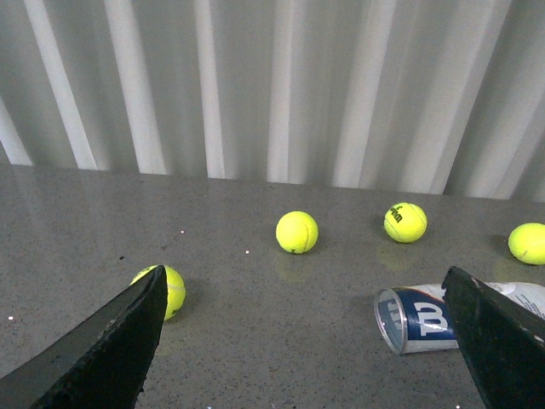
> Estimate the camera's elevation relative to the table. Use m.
0.348 m.
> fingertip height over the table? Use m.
0.277 m.
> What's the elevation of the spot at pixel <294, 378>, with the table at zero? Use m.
0.000 m.
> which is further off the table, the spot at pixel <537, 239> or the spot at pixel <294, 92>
The spot at pixel <294, 92>.
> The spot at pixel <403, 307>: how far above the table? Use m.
0.064 m.
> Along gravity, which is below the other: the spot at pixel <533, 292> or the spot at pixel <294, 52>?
The spot at pixel <533, 292>.
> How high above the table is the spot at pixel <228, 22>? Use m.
0.314 m.
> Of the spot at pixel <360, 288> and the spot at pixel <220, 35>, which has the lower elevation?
The spot at pixel <360, 288>.
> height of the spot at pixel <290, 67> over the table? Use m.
0.247 m.
